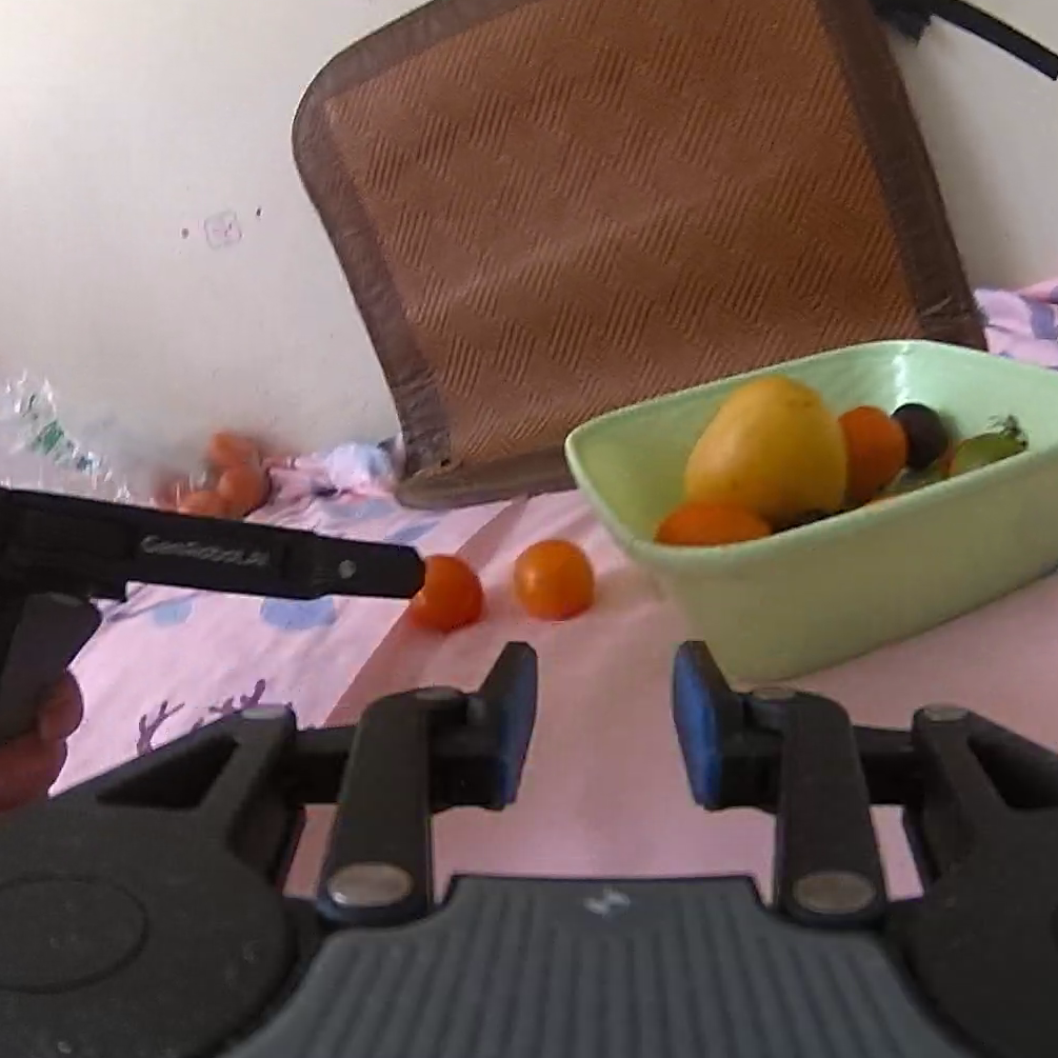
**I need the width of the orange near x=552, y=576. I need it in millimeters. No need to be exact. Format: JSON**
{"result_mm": 30}

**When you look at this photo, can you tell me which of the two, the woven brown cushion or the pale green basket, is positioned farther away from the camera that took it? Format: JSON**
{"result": "woven brown cushion"}

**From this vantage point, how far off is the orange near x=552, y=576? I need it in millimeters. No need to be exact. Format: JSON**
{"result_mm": 285}

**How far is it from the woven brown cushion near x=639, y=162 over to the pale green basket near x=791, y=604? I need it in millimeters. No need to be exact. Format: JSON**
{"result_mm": 335}

